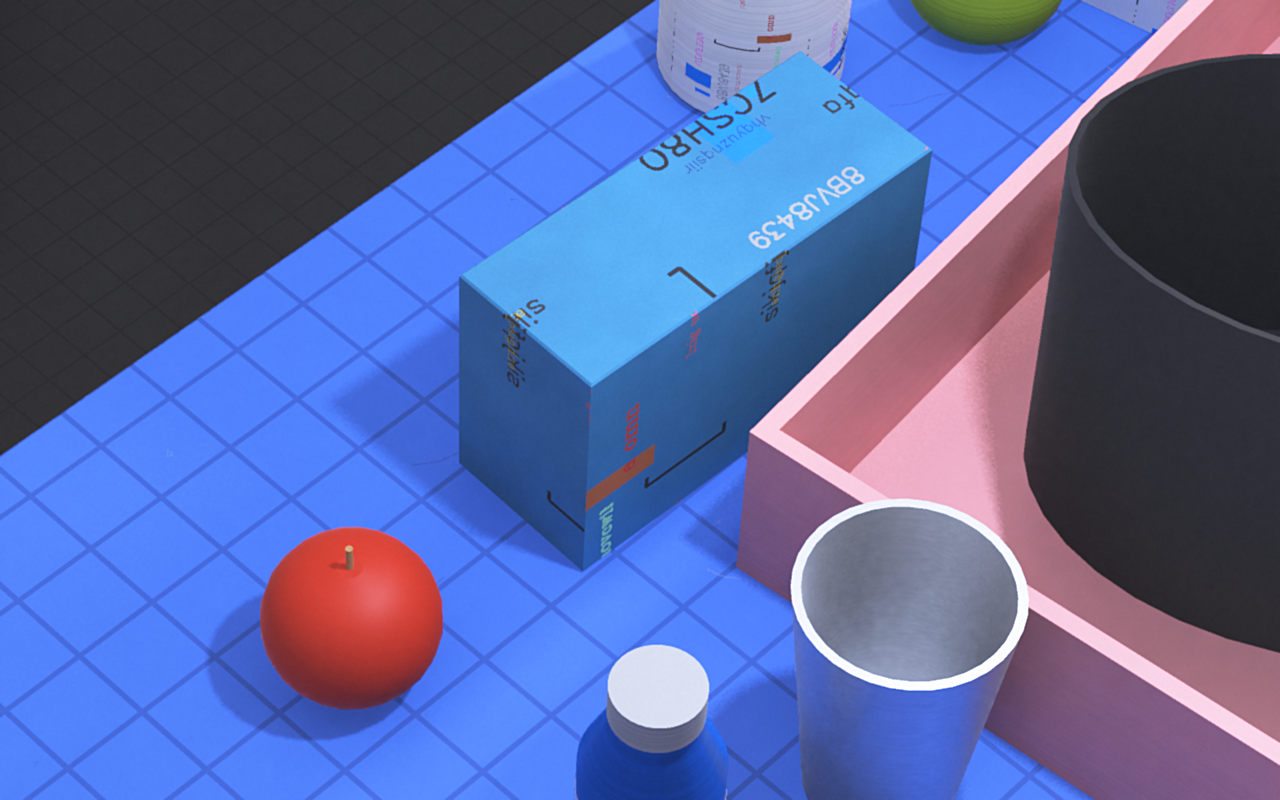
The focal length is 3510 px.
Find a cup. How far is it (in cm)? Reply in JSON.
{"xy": [900, 625], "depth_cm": 115.5}
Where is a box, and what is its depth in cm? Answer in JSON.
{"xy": [681, 304], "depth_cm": 117.1}
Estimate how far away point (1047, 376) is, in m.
1.170
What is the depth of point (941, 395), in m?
1.279
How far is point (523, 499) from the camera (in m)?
1.229
